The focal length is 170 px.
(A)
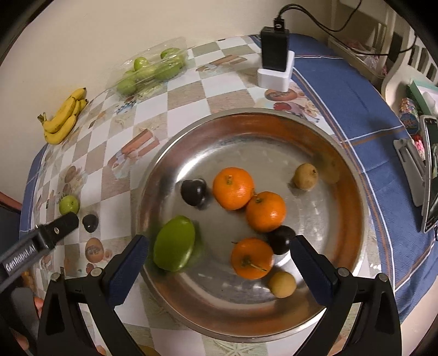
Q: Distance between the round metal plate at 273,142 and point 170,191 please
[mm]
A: Approx. 129 millimeters.
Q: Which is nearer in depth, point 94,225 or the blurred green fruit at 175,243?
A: The blurred green fruit at 175,243.
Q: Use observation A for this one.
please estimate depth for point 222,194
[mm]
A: Approx. 146 millimeters.
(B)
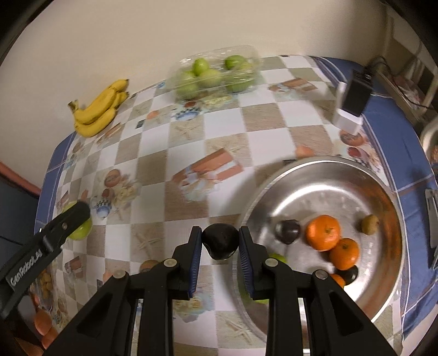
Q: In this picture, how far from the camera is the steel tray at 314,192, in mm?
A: Approx. 185 millimeters.
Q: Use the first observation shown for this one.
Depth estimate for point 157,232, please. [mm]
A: Approx. 165 millimeters.
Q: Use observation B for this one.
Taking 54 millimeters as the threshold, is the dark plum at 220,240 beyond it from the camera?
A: Yes.
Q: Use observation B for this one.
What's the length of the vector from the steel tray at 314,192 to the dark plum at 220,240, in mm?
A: Approx. 144 millimeters.
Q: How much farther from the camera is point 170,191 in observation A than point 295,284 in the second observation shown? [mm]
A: 124 millimeters.
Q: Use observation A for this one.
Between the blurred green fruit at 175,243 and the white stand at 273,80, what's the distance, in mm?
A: Approx. 247 millimeters.
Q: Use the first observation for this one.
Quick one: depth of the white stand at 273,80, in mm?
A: Approx. 200 millimeters.
